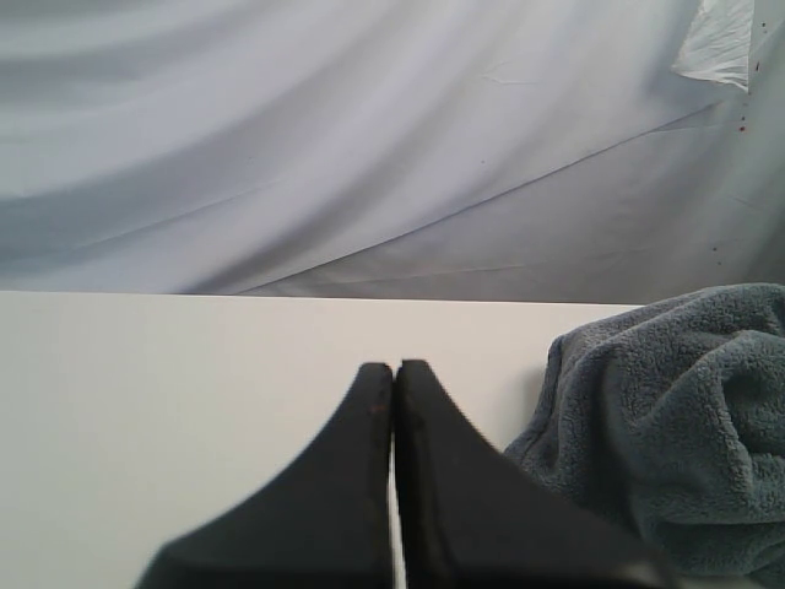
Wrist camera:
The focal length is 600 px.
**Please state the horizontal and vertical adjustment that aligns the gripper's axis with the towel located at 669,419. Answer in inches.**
right by 3.8 and down by 2.2

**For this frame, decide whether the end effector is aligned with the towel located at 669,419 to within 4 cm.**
No.

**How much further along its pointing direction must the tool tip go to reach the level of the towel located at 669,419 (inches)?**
3.3

